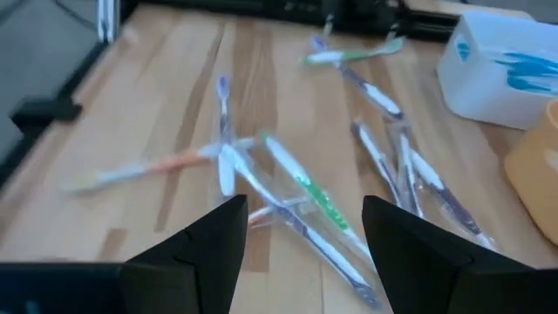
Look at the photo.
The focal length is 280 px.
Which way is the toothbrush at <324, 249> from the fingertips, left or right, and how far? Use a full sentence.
The arm's lateral step to align the jaws with the toothbrush at <324, 249> is 26 millimetres to the right.
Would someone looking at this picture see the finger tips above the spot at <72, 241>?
Yes.
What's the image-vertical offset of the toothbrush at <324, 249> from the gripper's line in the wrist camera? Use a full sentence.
In the gripper's frame, the toothbrush at <324, 249> sits relative to its pointing line, up or down, at 94 millimetres down.
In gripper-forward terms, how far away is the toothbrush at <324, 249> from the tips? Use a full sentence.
The forward distance from the fingertips along the gripper's axis to the toothbrush at <324, 249> is 94 millimetres.
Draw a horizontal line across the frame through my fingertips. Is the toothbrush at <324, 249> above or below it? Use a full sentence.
The toothbrush at <324, 249> appears below the fingertips in the frame.
